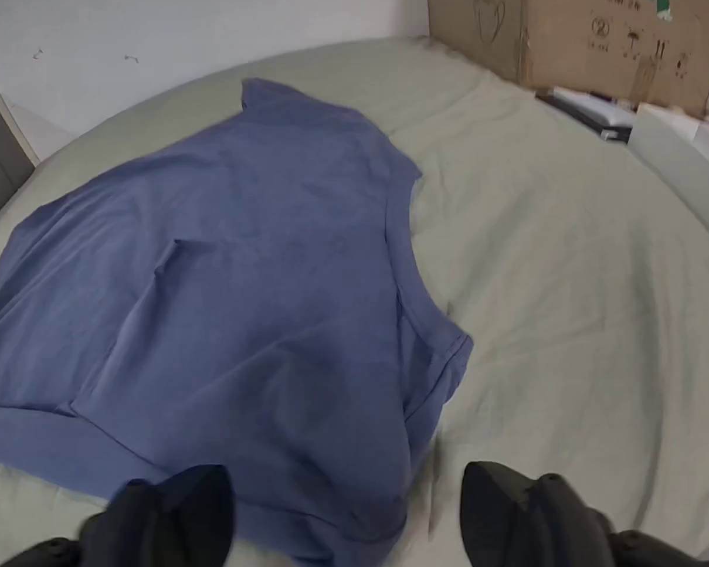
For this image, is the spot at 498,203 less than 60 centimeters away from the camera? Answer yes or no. Yes.
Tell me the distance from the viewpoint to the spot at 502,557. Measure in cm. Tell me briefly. I'd estimate 6.6 centimeters.
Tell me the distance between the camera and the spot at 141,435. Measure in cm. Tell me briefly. 17.7 centimeters from the camera.
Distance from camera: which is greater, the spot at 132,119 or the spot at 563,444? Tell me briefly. I'd go with the spot at 132,119.
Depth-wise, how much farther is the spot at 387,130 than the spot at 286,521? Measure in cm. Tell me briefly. Close to 20.9 centimeters.
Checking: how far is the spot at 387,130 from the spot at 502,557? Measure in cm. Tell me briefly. Roughly 37.6 centimeters.
